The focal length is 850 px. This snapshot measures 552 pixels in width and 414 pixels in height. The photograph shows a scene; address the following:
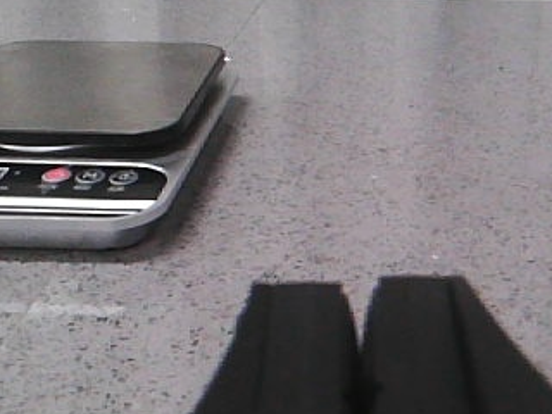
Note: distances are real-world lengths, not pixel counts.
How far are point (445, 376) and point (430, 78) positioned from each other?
48.7cm

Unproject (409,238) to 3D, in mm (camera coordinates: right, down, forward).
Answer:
(57, 14, 363)

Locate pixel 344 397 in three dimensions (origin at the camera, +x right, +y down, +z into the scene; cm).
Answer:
(0.7, 1.9, 8.6)

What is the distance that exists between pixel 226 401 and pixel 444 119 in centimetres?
42.1

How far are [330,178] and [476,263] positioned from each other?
0.330 ft

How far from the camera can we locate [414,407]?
0.282 feet

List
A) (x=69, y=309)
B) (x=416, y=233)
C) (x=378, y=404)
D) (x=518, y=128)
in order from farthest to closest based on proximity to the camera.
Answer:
1. (x=518, y=128)
2. (x=416, y=233)
3. (x=69, y=309)
4. (x=378, y=404)

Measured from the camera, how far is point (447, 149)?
1.471 feet

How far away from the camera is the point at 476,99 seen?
1.697 feet

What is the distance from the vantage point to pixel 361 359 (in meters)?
0.097

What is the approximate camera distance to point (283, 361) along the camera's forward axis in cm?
9.2

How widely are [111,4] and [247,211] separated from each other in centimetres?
44.7

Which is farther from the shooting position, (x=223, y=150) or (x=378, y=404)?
(x=223, y=150)

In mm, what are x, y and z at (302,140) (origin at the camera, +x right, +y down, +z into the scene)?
(15, -36, 463)

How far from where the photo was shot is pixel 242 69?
582 millimetres

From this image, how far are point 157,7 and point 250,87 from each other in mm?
245

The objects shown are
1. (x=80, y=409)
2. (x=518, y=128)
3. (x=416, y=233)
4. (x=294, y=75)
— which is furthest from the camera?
(x=294, y=75)

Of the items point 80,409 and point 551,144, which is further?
point 551,144

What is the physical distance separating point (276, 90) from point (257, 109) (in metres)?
0.038

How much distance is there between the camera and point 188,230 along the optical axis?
0.376 meters

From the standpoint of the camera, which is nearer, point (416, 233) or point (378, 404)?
point (378, 404)

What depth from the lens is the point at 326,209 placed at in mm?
388

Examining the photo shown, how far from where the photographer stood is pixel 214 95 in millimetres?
466
